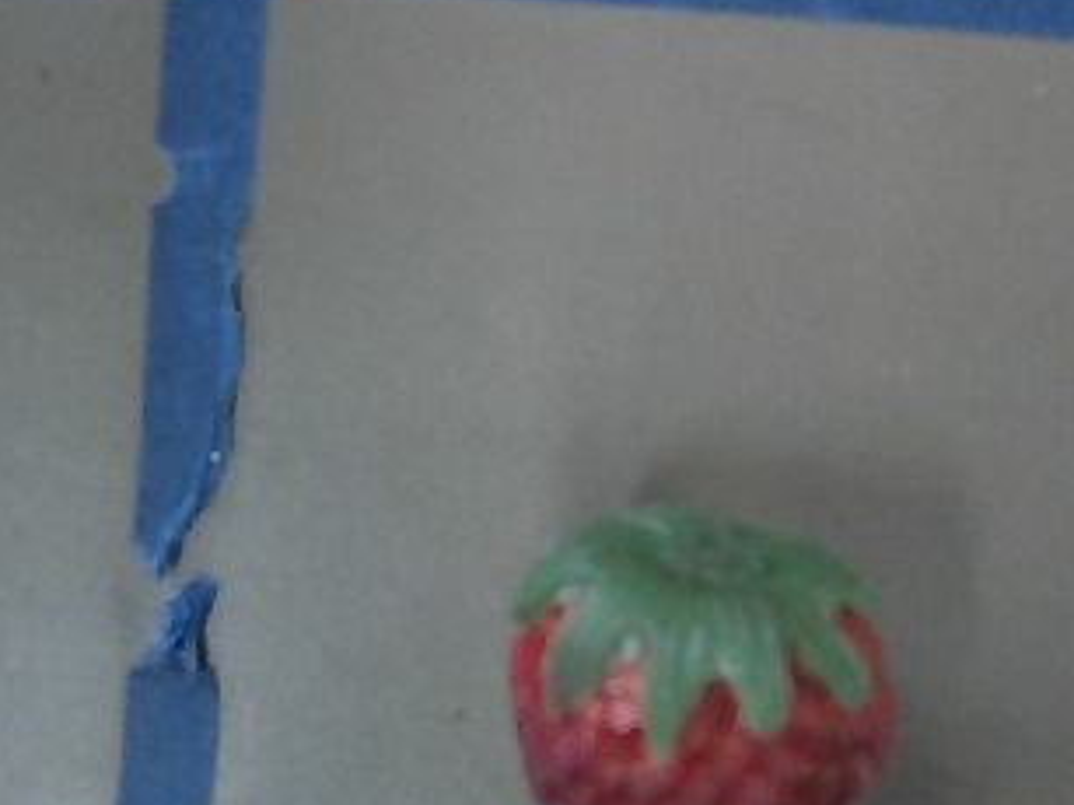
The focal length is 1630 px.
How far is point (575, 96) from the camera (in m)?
0.15
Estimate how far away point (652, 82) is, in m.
0.15
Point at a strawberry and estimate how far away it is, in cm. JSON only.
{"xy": [704, 705], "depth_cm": 12.7}
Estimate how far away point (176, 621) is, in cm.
16.1
